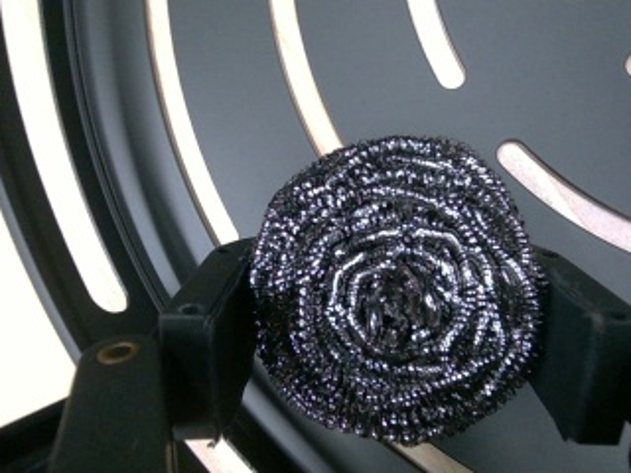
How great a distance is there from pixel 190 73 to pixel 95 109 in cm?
3.4

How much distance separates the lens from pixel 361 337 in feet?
0.217

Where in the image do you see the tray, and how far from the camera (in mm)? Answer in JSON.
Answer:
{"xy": [531, 89], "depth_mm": 117}

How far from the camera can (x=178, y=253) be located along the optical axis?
0.135 m

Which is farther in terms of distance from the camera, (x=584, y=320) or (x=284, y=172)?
(x=284, y=172)

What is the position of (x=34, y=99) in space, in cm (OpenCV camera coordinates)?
(-9.4, -4.6, 14.9)

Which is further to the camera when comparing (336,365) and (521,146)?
(521,146)

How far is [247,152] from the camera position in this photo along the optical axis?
133 millimetres

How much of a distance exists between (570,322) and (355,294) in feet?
0.116

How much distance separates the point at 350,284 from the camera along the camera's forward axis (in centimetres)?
6.7

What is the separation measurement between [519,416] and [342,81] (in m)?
0.109

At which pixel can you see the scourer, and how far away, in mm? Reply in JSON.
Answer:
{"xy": [397, 290], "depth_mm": 65}

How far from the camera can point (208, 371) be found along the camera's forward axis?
66 mm

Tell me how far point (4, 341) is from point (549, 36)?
0.649ft

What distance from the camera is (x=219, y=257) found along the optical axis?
0.284 ft

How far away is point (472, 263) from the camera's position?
64 mm

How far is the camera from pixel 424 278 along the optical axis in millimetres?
64

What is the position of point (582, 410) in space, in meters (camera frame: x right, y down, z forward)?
(0.042, 0.027, 0.065)
